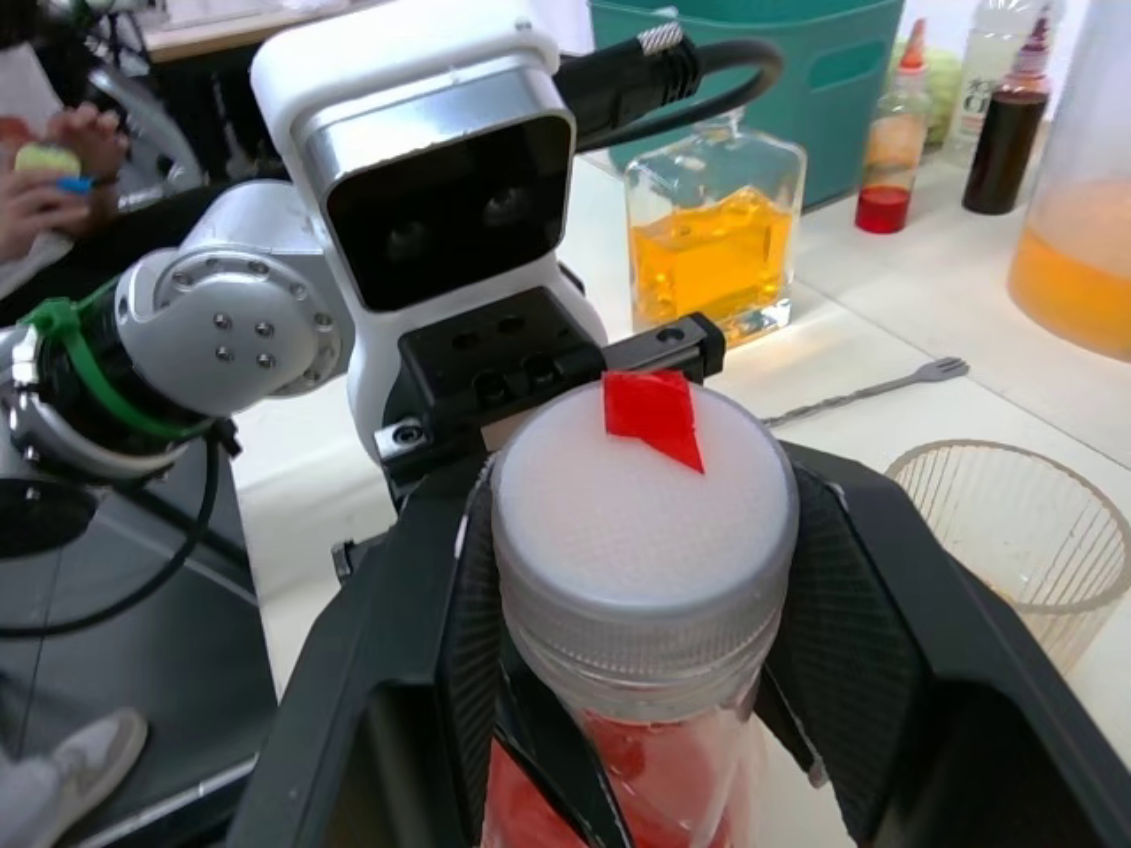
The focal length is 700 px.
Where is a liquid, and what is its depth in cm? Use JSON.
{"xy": [713, 260], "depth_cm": 40.0}
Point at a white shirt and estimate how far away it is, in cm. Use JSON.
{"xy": [29, 98], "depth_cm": 96.5}
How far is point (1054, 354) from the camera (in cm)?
41.3
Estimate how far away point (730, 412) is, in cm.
8.9
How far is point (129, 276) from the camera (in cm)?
20.8
